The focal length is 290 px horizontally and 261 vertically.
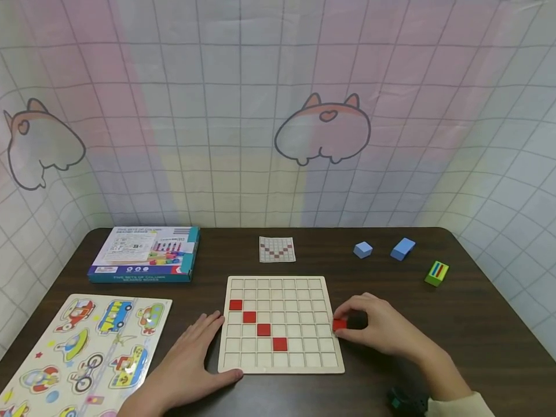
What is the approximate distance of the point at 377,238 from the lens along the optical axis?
81.2cm

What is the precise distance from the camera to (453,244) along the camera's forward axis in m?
0.82

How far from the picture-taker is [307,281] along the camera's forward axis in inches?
26.32

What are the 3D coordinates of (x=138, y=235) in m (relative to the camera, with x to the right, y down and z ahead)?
(-0.362, 0.077, 0.724)

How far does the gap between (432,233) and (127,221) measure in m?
0.87

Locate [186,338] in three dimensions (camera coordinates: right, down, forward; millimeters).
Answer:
(-162, 257, 502)

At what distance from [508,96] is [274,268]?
2.053 ft

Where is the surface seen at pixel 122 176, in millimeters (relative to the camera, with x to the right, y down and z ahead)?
(-378, -85, 678)

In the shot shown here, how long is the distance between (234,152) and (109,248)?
0.40m

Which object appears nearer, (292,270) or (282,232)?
(292,270)

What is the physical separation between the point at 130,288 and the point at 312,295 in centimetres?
40.6

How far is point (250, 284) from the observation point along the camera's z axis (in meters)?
0.65

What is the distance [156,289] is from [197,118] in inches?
16.74

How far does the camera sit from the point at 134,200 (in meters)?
0.73

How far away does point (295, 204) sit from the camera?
0.77 m

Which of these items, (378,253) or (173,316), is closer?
(173,316)

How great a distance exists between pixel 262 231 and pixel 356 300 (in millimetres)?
341

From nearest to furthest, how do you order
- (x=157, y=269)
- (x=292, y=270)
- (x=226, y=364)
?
(x=226, y=364) < (x=157, y=269) < (x=292, y=270)

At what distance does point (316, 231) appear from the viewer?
823mm

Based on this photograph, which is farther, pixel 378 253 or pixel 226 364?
pixel 378 253

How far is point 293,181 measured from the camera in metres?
0.72

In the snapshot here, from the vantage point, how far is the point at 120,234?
0.72m

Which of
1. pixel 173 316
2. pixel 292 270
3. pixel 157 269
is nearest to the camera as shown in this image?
pixel 173 316
